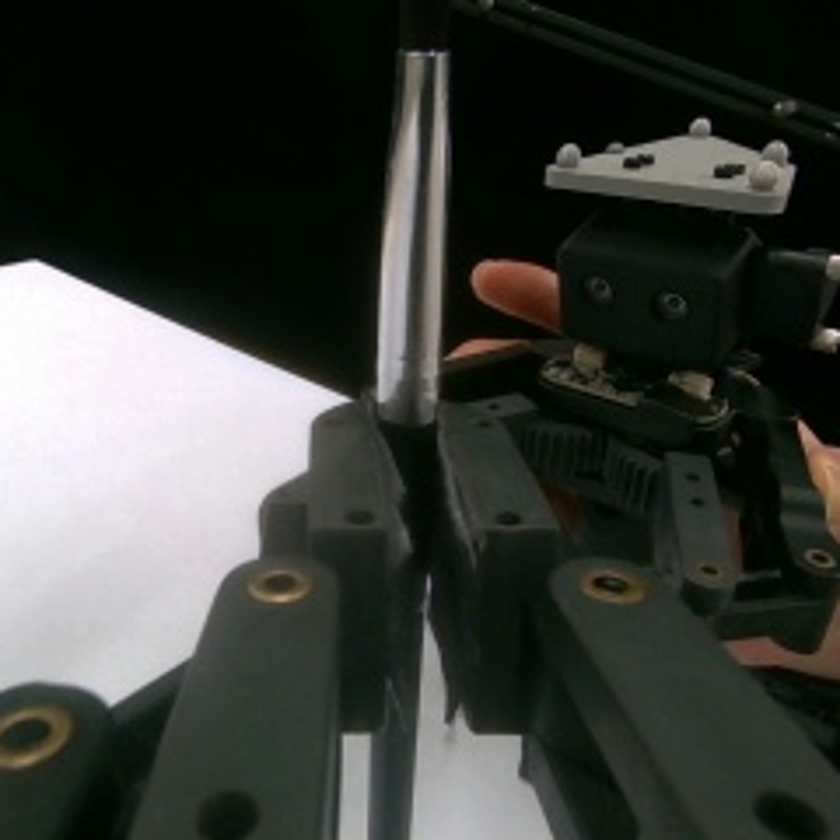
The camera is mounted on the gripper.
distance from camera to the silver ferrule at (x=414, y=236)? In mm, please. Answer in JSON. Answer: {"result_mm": 91}
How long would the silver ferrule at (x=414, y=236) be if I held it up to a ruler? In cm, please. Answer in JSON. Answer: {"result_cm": 4.4}
